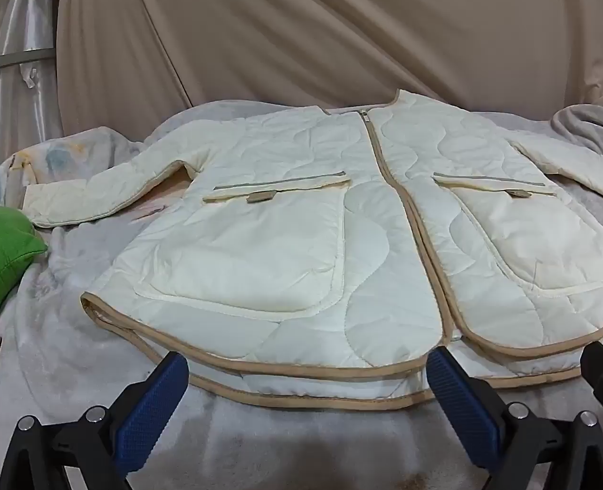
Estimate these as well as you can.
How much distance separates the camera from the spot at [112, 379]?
around 15.7 cm

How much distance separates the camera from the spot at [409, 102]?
around 50.3 cm

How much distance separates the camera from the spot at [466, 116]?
around 41.7 cm

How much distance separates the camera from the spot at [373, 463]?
around 10.1 cm

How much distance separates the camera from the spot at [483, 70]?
around 50.2 cm

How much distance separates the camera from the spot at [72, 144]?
around 54.3 cm

